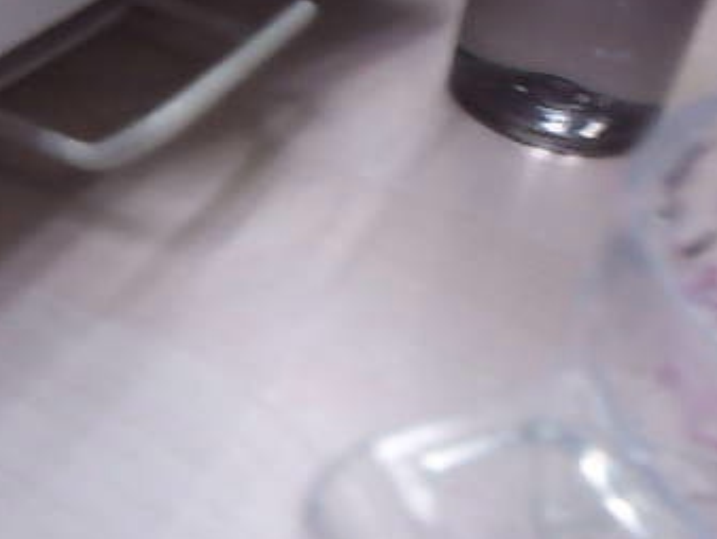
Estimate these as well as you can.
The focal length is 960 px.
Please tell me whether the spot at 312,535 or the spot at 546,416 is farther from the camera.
Looks like the spot at 546,416.
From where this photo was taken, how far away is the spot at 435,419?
Approximately 20.1 centimetres.
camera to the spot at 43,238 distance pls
The camera is 22.7 centimetres from the spot at 43,238.
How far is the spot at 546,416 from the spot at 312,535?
Best guess: 6.3 centimetres.
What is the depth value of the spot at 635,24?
The spot at 635,24 sits about 29.4 centimetres away.
